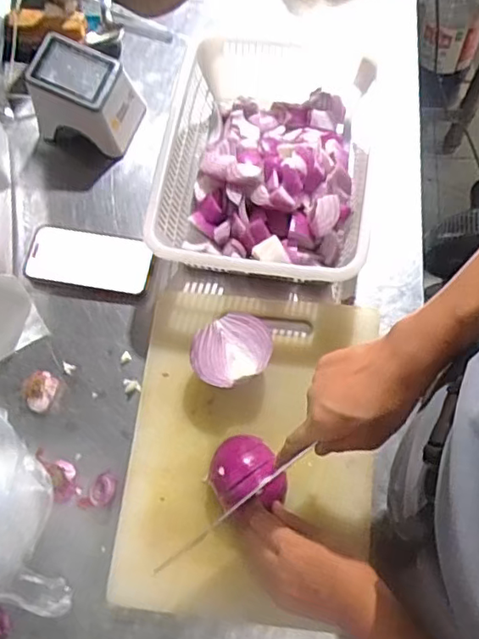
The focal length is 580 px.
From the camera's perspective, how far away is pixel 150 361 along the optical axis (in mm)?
691

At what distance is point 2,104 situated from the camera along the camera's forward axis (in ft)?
2.610

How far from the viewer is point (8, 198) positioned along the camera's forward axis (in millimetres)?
756

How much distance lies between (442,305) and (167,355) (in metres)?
0.344

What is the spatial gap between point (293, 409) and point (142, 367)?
7.50 inches

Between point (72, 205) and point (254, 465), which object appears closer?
point (254, 465)

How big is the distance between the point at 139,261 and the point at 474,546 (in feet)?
1.729

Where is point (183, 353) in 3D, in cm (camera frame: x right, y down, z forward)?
(-6.7, 4.1, 68.9)

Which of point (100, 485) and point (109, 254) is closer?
point (100, 485)

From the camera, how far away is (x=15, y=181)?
0.776m

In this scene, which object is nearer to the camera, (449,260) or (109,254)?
(109,254)

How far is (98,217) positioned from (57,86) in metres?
0.162

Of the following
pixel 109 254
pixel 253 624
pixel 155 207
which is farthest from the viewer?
pixel 109 254

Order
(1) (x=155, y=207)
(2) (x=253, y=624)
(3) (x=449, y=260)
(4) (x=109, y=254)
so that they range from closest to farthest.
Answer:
1. (2) (x=253, y=624)
2. (1) (x=155, y=207)
3. (4) (x=109, y=254)
4. (3) (x=449, y=260)

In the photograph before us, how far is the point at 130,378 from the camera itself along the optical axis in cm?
69.5

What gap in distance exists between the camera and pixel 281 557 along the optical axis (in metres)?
0.520

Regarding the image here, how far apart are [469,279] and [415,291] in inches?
10.51

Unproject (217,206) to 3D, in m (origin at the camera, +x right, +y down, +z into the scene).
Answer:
(-0.027, -0.141, 0.729)

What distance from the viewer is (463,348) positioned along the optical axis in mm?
456

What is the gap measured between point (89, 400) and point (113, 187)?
0.281 meters

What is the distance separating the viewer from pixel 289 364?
2.229 feet

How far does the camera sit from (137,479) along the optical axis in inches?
25.35

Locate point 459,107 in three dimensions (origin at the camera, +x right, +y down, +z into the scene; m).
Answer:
(0.583, -0.559, 1.529)
